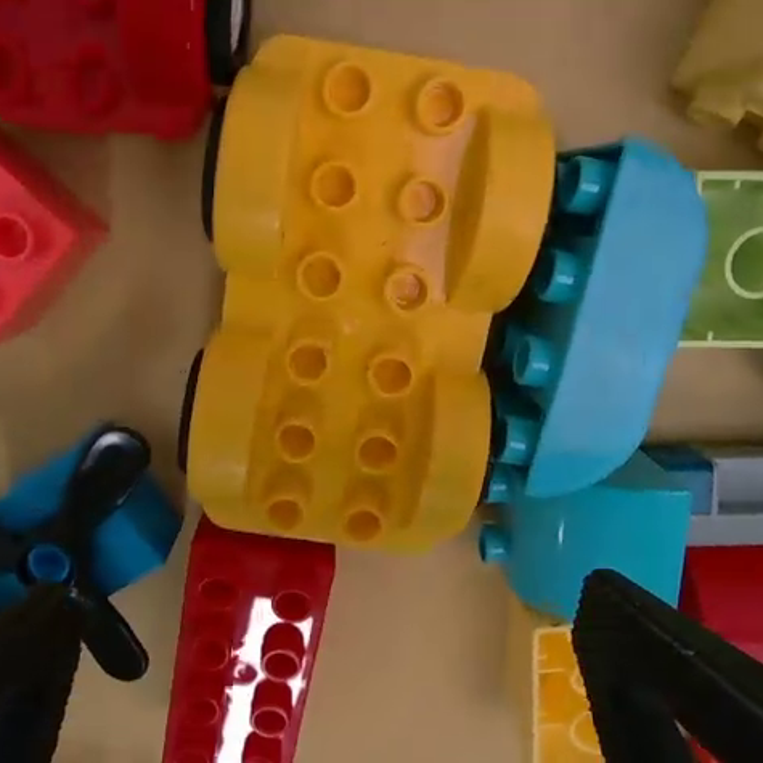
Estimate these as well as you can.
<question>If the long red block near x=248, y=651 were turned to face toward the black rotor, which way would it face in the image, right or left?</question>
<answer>left</answer>
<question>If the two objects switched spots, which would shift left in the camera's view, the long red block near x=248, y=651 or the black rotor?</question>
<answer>the long red block</answer>
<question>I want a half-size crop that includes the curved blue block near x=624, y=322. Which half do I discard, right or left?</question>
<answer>left</answer>
